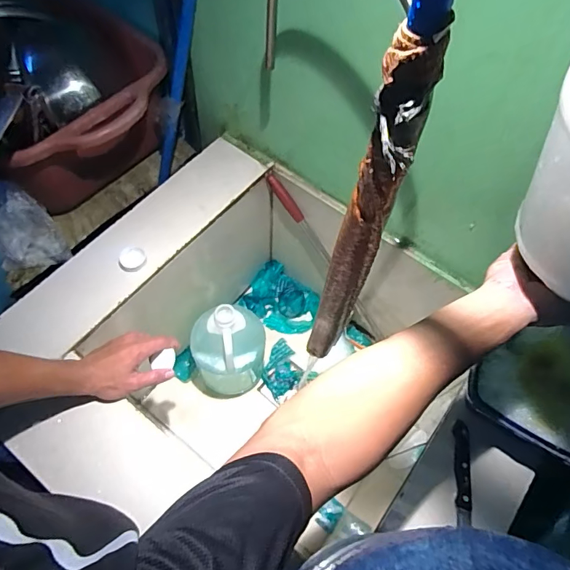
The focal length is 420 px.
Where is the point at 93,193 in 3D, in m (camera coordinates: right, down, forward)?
(-0.375, -0.179, 0.839)

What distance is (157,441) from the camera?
0.589 metres

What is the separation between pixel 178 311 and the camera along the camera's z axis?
0.879m

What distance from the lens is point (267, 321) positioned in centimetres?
106.9

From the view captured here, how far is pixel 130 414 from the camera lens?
23.75 inches

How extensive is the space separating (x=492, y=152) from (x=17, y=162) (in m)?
0.667

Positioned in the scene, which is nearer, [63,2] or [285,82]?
[285,82]

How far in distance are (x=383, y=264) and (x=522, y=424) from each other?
448 millimetres

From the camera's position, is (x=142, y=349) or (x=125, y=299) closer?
(x=142, y=349)

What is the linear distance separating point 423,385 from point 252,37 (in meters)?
0.592

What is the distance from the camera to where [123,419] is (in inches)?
23.59

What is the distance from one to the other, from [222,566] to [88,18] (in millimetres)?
891

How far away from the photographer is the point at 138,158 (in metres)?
0.876

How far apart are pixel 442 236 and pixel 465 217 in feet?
0.225

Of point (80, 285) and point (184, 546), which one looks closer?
point (184, 546)

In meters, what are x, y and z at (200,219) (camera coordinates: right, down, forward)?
(-0.150, -0.116, 0.762)

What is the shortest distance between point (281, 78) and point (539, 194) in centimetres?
49.2

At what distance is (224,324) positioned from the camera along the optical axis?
76.9cm

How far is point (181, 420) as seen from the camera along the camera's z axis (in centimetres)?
98.0

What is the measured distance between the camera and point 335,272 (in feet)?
1.448

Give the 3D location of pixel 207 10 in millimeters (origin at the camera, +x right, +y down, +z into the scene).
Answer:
(-121, -429, 671)

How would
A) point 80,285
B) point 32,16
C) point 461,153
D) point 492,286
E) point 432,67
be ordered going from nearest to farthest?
1. point 432,67
2. point 492,286
3. point 461,153
4. point 80,285
5. point 32,16

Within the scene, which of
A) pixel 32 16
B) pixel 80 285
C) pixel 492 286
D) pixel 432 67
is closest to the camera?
pixel 432 67
